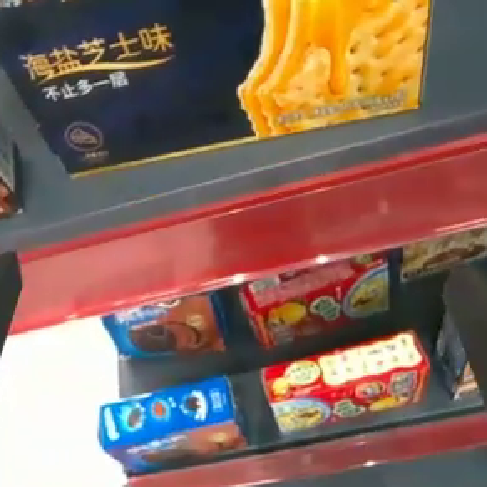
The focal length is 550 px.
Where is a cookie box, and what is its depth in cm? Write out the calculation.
Location: (362, 379)
Opposite edges: (269, 404), (428, 364)
Span in the image = sqrt((428 - 269)^2 + (404 - 364)^2) = 164 px
Real span ≈ 14.6 cm
Distance = focal length * real span / span in the image = 550 * 14.6 / 164 = 49.0 cm
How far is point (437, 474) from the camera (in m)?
0.863
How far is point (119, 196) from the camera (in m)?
0.243
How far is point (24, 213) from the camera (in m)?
0.253
